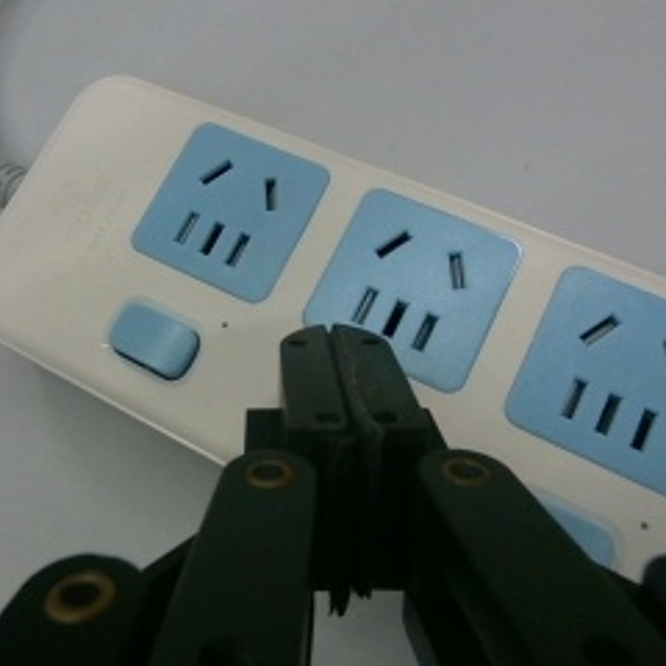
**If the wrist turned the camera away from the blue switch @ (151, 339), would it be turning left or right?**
Right

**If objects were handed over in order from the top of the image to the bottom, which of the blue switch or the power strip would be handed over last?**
The blue switch

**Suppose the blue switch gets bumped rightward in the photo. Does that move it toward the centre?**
Yes

